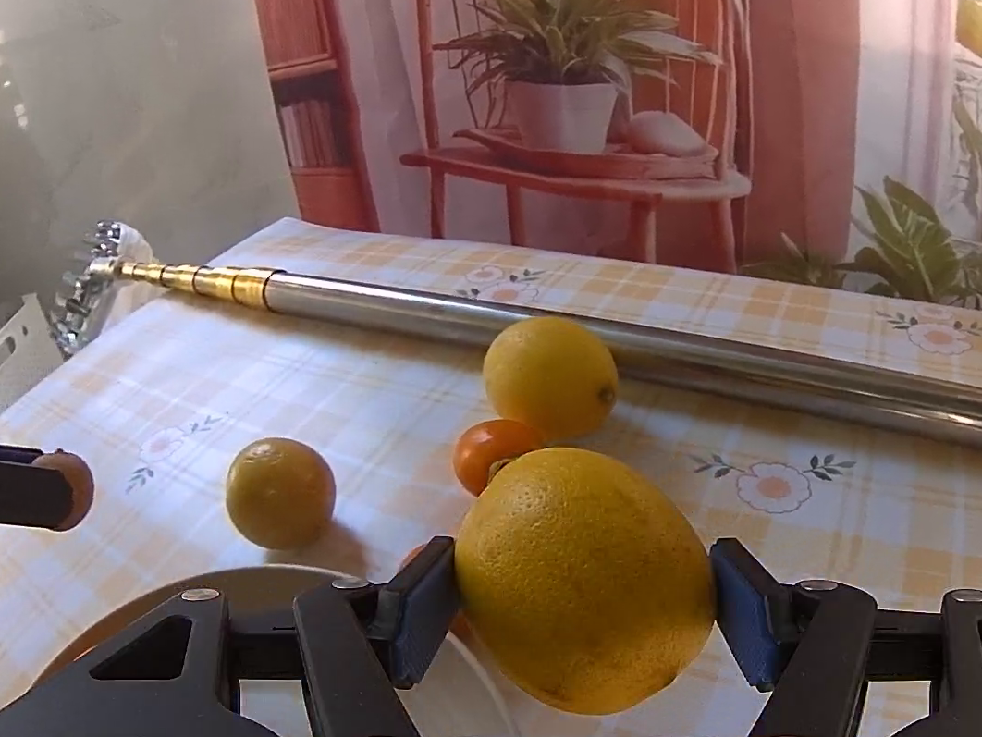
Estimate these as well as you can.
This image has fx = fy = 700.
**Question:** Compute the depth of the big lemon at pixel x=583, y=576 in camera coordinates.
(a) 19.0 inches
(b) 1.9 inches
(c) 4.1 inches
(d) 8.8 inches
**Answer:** c

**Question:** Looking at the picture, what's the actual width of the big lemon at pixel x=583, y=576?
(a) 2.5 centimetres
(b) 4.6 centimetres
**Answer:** b

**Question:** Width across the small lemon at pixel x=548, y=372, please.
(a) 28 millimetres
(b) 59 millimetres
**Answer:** b

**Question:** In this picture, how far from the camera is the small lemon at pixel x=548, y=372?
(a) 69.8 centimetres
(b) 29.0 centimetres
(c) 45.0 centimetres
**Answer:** b

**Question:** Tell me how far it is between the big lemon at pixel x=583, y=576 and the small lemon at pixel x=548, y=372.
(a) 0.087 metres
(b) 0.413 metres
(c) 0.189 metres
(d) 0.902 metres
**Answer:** c

